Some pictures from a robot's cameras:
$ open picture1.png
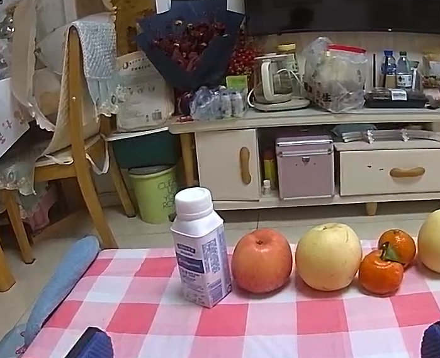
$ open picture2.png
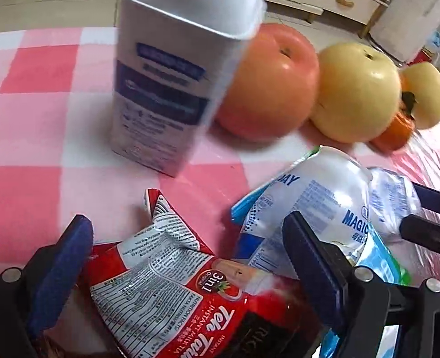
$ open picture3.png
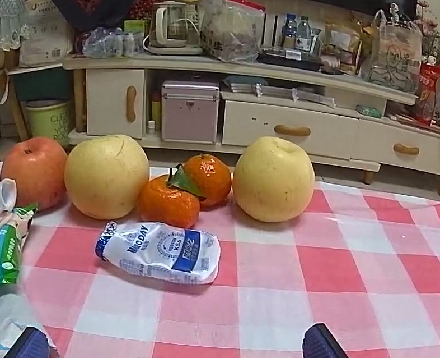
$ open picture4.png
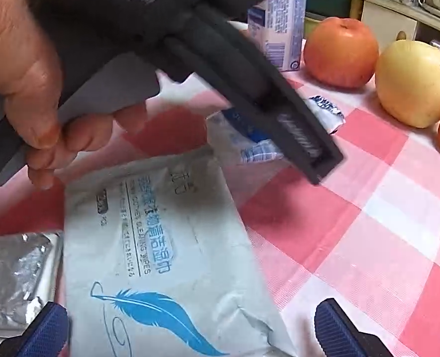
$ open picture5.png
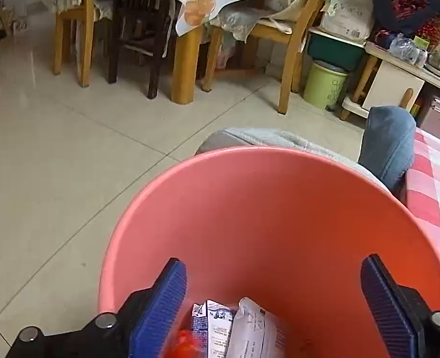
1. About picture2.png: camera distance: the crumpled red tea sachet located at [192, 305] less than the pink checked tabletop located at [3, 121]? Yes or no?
yes
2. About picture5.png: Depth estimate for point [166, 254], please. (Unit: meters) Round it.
0.2 m
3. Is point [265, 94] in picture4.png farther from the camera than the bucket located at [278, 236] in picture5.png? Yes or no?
no
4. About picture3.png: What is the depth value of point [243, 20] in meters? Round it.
1.2 m
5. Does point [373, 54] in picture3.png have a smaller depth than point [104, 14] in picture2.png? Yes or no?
no
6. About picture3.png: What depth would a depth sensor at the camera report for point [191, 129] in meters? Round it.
1.3 m
